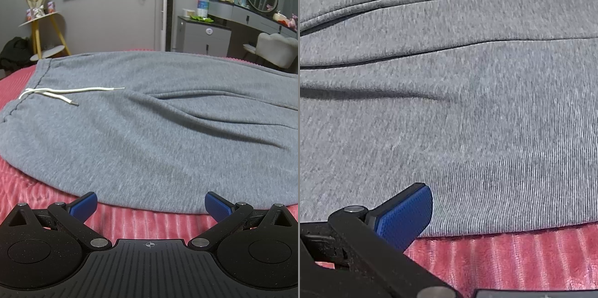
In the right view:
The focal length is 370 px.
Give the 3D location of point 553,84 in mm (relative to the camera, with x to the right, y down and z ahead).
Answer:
(70, -43, 241)

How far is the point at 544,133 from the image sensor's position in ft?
0.730

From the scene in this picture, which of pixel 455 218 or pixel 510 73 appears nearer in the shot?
pixel 455 218

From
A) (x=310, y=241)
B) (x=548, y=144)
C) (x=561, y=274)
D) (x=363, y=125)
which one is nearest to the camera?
(x=310, y=241)

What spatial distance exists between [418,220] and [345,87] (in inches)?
6.95

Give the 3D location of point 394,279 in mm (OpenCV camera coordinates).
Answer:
(-12, 26, 71)

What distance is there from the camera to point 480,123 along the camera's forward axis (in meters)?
0.234

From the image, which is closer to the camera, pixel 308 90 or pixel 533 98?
pixel 533 98

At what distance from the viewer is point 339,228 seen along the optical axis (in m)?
0.091

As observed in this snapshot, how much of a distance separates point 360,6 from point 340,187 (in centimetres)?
18.1

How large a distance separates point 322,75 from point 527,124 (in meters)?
0.171

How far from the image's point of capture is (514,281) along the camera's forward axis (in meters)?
0.185

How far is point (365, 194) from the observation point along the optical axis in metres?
0.221

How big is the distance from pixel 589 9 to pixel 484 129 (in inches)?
5.91

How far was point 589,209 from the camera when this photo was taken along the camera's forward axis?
19.2cm

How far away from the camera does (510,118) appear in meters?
0.232

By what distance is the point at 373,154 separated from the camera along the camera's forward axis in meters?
0.239

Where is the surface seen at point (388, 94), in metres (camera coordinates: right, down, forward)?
(-0.044, -0.037, 0.262)

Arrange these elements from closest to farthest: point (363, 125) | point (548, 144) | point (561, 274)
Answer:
point (561, 274), point (548, 144), point (363, 125)

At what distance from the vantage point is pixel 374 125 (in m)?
0.252

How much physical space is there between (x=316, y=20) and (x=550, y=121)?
23.7 cm

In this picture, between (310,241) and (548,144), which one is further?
(548,144)
